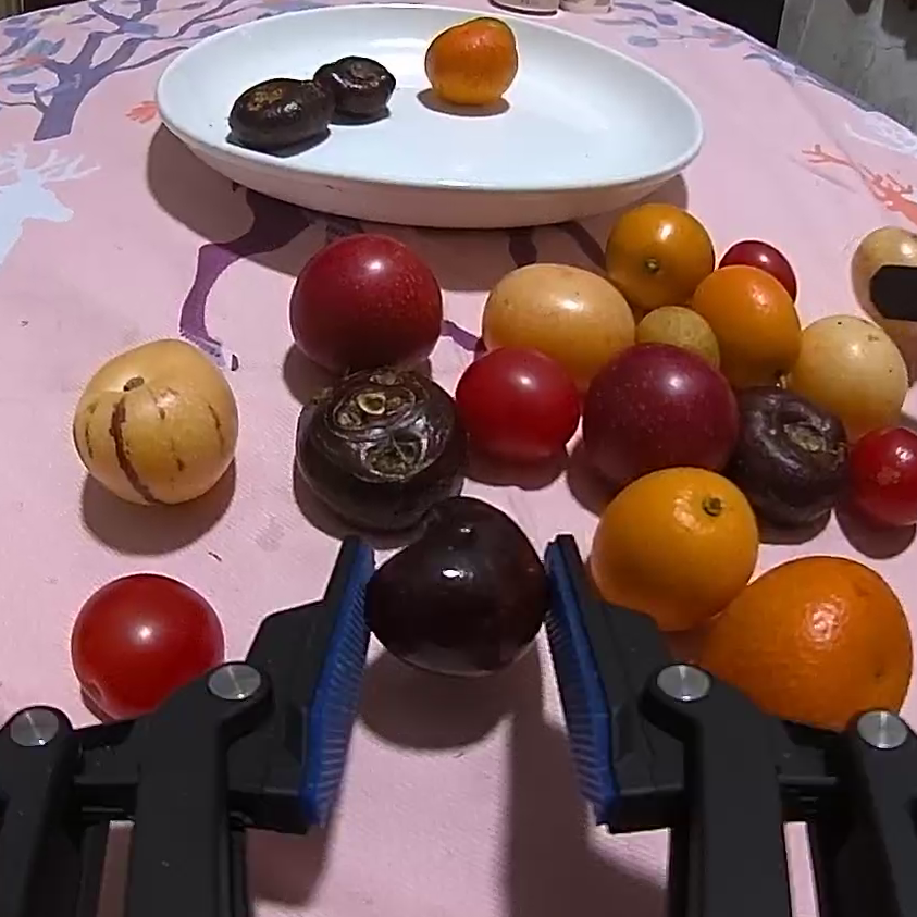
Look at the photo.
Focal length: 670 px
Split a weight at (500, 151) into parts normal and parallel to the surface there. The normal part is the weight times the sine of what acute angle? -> About 89°.
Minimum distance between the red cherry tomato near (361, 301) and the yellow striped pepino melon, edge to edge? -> About 3 cm.
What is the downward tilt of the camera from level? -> About 51°.
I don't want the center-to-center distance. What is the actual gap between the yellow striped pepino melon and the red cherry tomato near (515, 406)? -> About 5 cm.
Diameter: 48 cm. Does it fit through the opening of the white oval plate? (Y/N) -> N.
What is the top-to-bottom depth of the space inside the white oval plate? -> About 3 cm.
